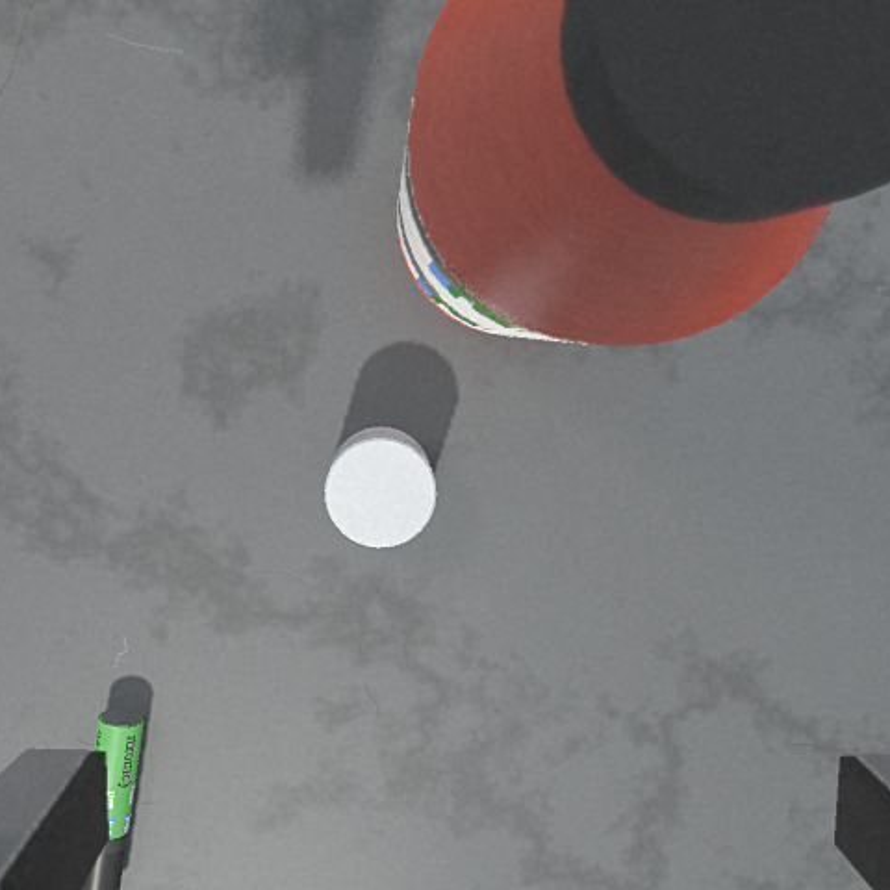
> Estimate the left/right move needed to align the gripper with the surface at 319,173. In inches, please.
1 to the left
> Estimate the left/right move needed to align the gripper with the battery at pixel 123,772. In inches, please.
3 to the left
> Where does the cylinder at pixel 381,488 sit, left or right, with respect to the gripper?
left
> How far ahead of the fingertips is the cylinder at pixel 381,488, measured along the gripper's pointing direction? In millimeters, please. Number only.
88
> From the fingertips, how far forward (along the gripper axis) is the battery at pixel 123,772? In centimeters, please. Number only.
10
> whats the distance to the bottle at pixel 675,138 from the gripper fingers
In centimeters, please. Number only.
9
